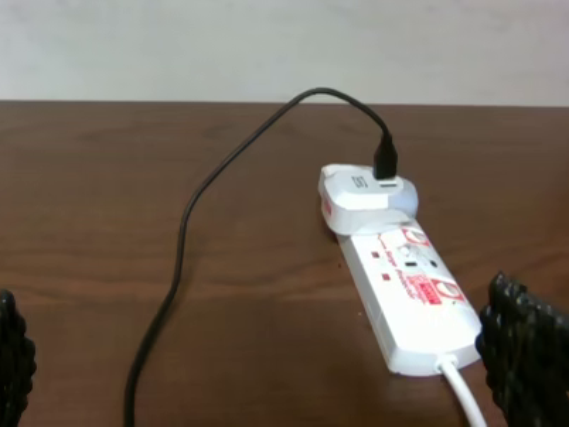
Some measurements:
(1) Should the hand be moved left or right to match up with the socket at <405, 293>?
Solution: right
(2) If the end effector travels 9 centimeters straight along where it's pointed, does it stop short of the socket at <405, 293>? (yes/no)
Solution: Yes.
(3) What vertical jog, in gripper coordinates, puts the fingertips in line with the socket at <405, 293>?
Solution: Down: 12.3 centimeters.
